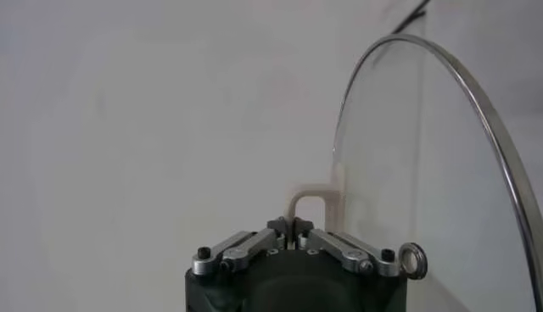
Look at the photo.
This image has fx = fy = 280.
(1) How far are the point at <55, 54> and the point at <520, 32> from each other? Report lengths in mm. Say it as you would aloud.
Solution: Seven hundred twenty-six millimetres
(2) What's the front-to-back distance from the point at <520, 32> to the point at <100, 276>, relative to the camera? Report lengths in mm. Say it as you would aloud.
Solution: Two hundred thirty-eight millimetres
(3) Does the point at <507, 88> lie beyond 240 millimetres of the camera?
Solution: Yes
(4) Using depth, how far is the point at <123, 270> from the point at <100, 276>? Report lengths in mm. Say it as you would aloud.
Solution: Forty-eight millimetres
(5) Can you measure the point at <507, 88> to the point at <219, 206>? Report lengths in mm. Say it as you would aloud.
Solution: Four hundred seventy-nine millimetres
